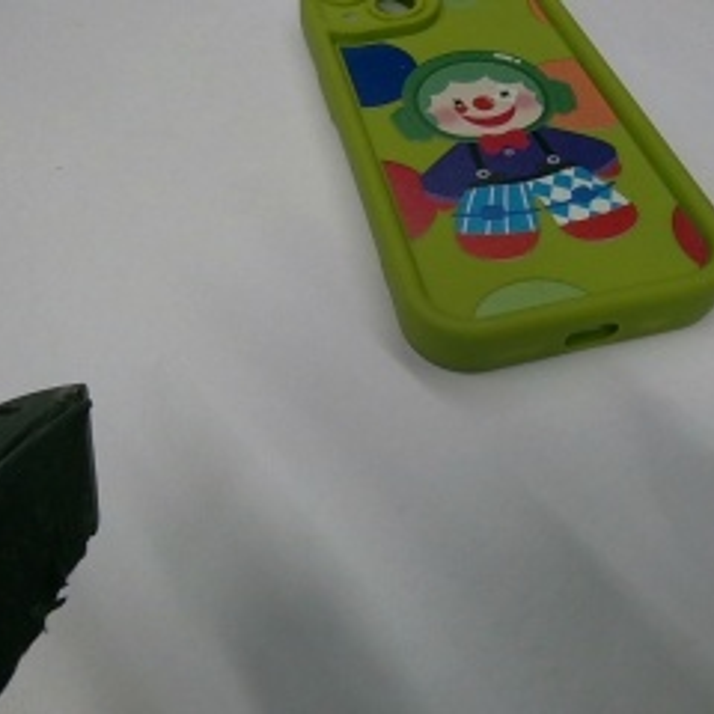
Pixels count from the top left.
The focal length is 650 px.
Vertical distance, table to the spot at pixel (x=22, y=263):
0.0 inches
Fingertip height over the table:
0.9 inches
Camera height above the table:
4.8 inches
